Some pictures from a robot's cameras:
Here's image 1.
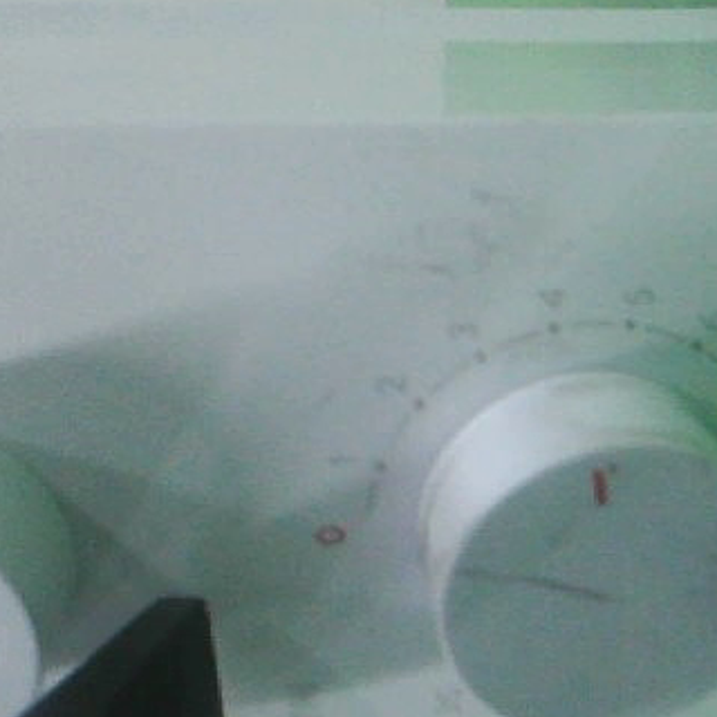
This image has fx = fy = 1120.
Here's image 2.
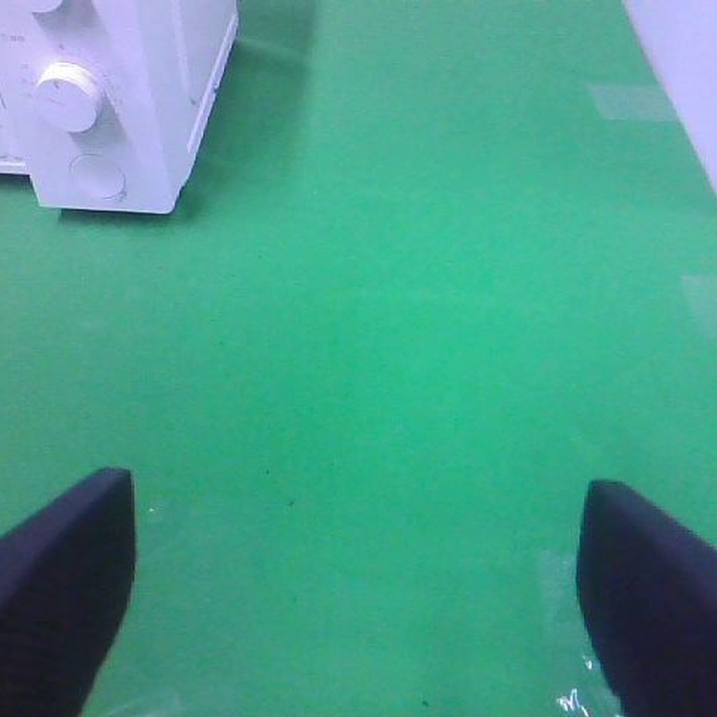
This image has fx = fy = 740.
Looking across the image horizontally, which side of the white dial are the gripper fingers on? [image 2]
Right
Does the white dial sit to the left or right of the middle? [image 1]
Right
